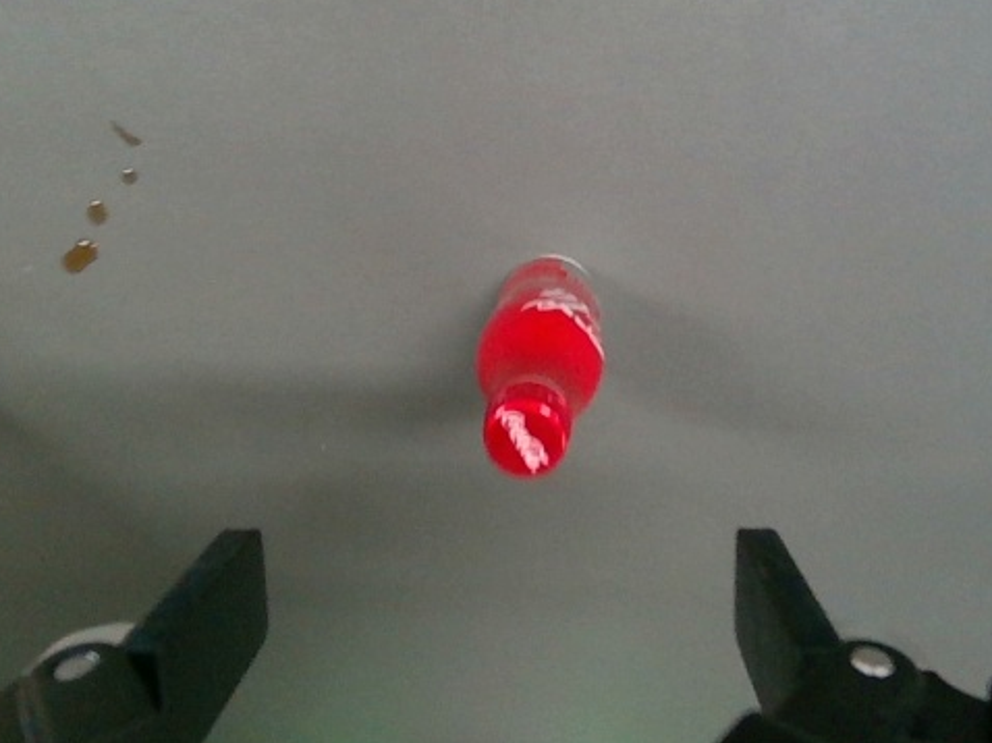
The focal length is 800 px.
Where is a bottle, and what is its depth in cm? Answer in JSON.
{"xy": [542, 353], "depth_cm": 28.9}
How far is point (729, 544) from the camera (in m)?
0.456
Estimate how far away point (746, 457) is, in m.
0.447
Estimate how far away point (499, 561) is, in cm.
46.3
